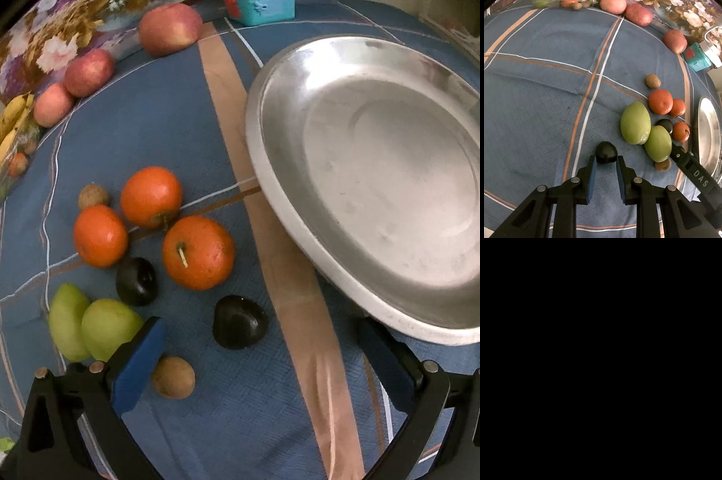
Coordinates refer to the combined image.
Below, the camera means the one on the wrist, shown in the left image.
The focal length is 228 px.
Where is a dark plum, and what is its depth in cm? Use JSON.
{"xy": [238, 322], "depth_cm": 9.9}
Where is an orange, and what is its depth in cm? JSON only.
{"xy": [198, 252], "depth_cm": 9.6}
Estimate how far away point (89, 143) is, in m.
0.157
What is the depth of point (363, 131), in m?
0.127
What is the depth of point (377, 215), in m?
0.116
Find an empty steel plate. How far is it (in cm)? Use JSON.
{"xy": [403, 177], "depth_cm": 11.8}
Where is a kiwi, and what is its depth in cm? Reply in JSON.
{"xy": [173, 377], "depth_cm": 9.6}
